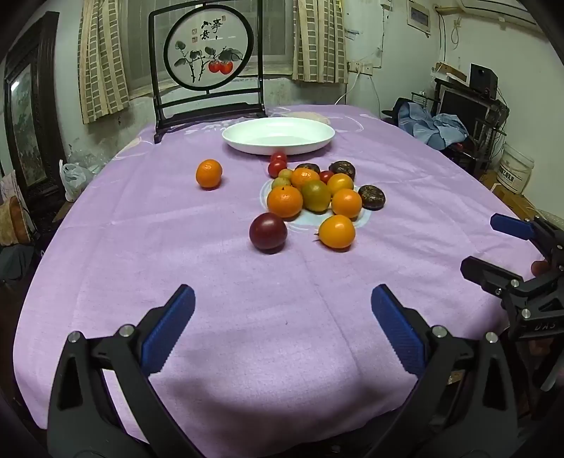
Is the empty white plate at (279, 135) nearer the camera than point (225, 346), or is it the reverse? point (225, 346)
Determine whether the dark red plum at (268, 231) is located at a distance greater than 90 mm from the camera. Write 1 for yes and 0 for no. 1
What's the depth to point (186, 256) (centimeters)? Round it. 22
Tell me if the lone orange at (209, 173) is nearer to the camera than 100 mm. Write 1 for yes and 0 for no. 0
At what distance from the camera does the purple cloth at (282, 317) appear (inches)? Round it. 7
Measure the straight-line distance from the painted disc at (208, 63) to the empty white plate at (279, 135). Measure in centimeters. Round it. 34
